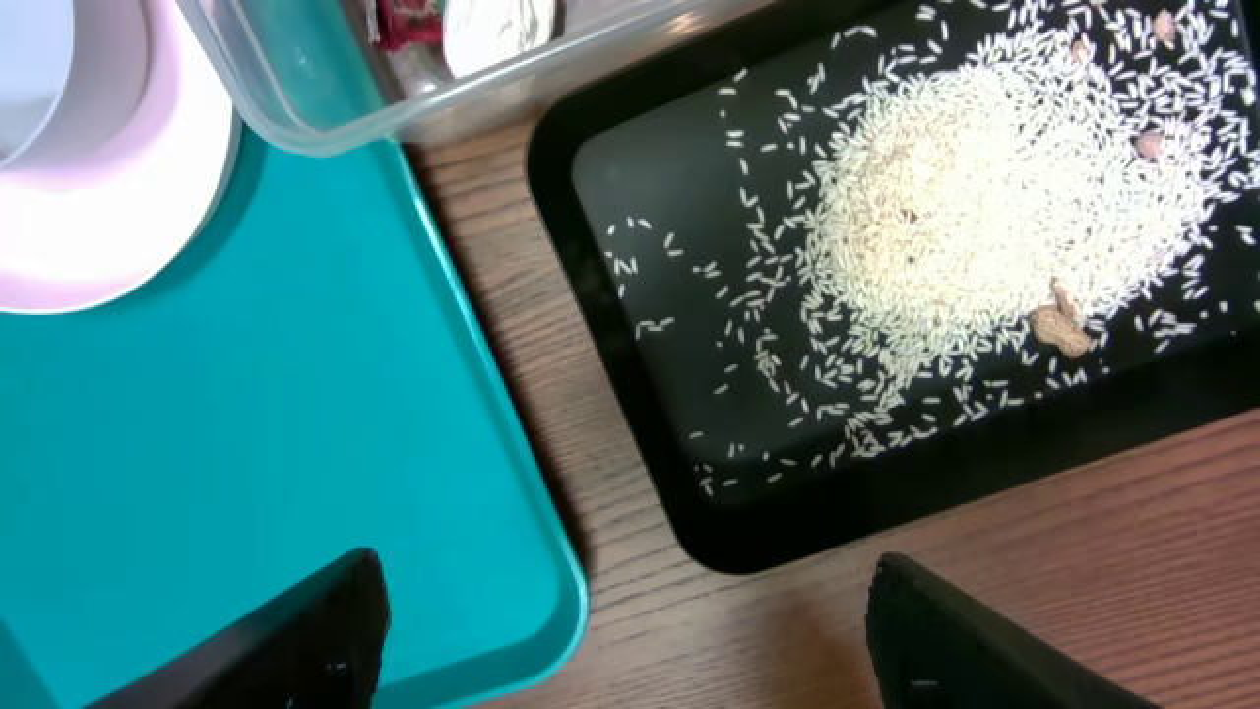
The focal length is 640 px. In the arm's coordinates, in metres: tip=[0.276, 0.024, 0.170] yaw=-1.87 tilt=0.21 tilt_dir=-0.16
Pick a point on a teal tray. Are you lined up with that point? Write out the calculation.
Teal tray: at (260, 422)
Where the gripper would land: (638, 342)
Offset right in the image ≈ -0.167 m
Offset up in the image ≈ -0.039 m
Image right, in the arm's axes = (cos(yaw), sin(yaw)) = (cos(-1.87), sin(-1.87)) = (-0.295, -0.956)
Image up, in the arm's axes = (-sin(yaw), cos(yaw)) = (0.956, -0.295)
Move = offset right × image right + offset up × image up = -0.167 × (-0.295, -0.956) + (-0.039) × (0.956, -0.295) = (0.012, 0.171) m
New position = tip + move = (0.276, 0.024) + (0.012, 0.171) = (0.288, 0.195) m
Length of the move = √(0.012² + 0.171²) = 0.171 m
Lined up (within 0.02 m)? 0.171 ≥ 0.02, so no
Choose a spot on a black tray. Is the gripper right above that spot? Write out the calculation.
Black tray: at (623, 156)
Where the gripper would land: (638, 342)
Offset right in the image ≈ -0.007 m
Offset up in the image ≈ 0.074 m
Image right, in the arm's axes = (cos(yaw), sin(yaw)) = (cos(-1.87), sin(-1.87)) = (-0.295, -0.956)
Image up, in the arm's axes = (-sin(yaw), cos(yaw)) = (0.956, -0.295)
Move = offset right × image right + offset up × image up = -0.007 × (-0.295, -0.956) + 0.074 × (0.956, -0.295) = (0.073, -0.015) m
New position = tip + move = (0.276, 0.024) + (0.073, -0.015) = (0.349, 0.009) m
Length of the move = √(0.073² + (-0.015)²) = 0.075 m
Lined up (within 0.02 m)? 0.075 ≥ 0.02, so no
